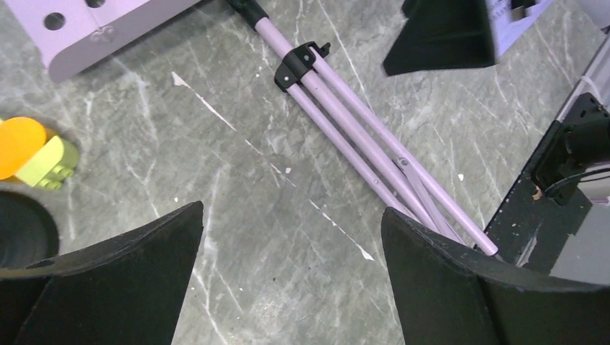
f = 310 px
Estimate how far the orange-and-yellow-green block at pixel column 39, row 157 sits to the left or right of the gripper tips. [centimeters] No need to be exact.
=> 24 centimeters left.
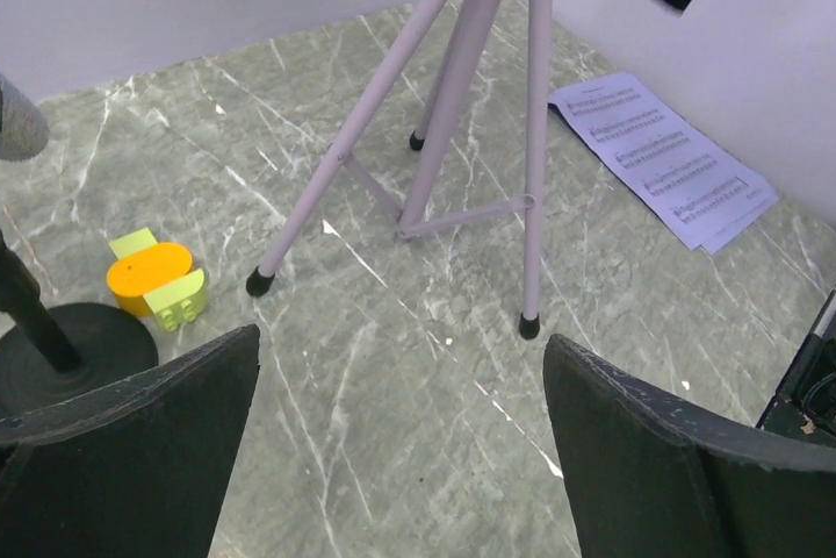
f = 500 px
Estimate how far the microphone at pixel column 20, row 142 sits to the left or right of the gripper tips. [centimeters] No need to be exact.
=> 22 centimeters left.
